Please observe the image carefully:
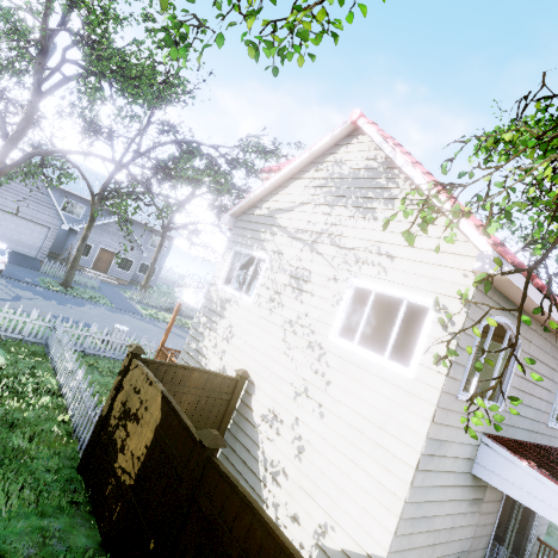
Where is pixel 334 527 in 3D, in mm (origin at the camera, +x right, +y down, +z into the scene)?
(928, 4156, 6954)

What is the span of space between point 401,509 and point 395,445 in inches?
34.2

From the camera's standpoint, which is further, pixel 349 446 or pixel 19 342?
pixel 19 342

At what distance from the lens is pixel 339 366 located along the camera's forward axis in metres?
7.85

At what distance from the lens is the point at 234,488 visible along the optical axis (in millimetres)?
4603

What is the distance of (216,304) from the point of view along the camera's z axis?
11.8 m

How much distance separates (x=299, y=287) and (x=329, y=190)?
264 cm

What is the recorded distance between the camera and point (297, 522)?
750cm

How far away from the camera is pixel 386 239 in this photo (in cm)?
792

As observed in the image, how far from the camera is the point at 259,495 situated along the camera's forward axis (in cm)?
835

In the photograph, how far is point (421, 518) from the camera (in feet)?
21.9

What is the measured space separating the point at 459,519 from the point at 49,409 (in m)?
8.94

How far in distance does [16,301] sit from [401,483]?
1821 cm

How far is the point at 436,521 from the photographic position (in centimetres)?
703

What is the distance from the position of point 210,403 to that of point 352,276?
4380mm

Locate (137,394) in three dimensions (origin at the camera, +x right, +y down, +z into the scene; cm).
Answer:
(-255, 203, 705)

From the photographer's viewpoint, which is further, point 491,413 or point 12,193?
point 12,193

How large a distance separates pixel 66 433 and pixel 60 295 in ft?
53.5

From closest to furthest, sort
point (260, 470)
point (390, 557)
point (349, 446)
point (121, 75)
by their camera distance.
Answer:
point (390, 557) → point (349, 446) → point (260, 470) → point (121, 75)

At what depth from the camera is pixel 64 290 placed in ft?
77.3

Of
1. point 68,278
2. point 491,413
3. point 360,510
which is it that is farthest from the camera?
point 68,278

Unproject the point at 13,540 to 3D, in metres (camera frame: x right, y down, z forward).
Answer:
(-3.72, 3.62, 5.65)

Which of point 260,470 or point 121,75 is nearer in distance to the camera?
point 260,470
